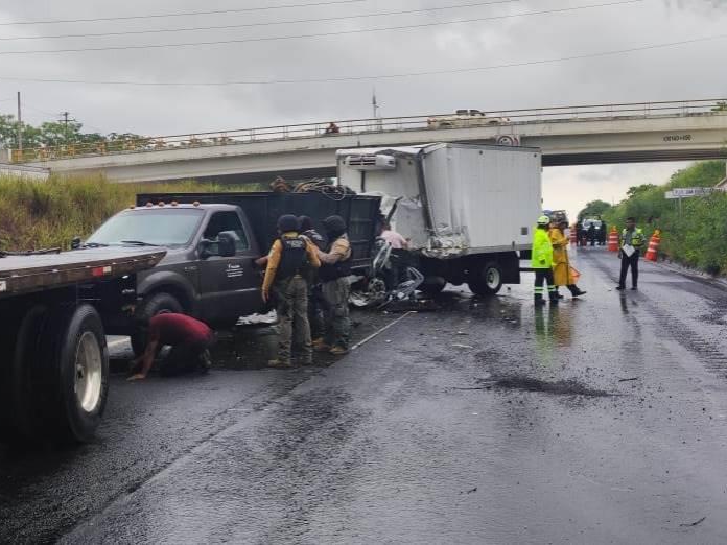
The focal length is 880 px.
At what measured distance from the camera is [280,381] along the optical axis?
9.38 meters

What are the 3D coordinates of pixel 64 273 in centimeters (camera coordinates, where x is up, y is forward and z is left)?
(0, 611, 206)

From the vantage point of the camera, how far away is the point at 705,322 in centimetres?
1453

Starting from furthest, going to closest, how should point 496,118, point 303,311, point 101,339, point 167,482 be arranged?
1. point 496,118
2. point 303,311
3. point 101,339
4. point 167,482

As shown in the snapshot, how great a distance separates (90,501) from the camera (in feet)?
17.2

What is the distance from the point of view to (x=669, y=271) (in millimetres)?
29926

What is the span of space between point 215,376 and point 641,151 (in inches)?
1685

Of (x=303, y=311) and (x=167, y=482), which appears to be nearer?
(x=167, y=482)

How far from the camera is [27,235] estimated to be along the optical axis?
25.7m

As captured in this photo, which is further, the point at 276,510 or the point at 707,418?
the point at 707,418

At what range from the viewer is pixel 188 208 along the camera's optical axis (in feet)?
38.7

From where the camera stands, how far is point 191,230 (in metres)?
11.4

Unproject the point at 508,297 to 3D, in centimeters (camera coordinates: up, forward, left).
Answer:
(-56, 1981, -328)

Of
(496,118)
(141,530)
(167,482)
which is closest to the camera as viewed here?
(141,530)

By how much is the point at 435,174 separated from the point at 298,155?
34.8m

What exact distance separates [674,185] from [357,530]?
69.2m

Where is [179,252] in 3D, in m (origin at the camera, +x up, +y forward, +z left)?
(0.25, 10.90, 2.27)

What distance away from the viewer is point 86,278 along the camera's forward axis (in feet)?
21.6

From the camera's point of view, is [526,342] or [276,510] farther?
[526,342]

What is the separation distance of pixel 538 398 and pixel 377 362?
2.73m

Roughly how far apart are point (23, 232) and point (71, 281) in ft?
69.7

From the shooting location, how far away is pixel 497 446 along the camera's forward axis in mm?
6464

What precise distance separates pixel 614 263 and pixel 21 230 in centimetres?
2197
